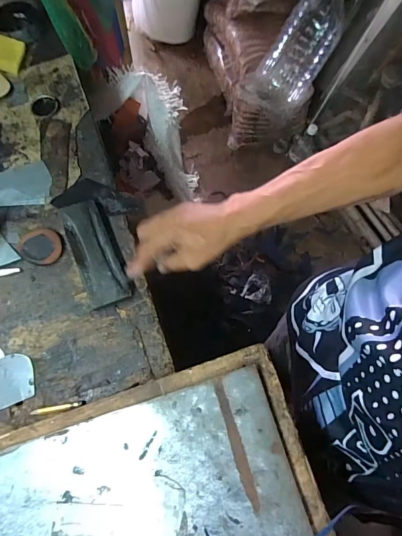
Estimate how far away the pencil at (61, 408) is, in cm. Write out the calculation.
Edges: (30, 413), (86, 403)
True span parallel to the image plane ~ 6.7 cm
Span in the image = sqrt((86 - 30)**2 + (413 - 403)**2) = 57 px
Focal length ~ 370 px
Depth = focal length * true span / span in the image = 370 * 6.7 / 57 = 43.5 cm
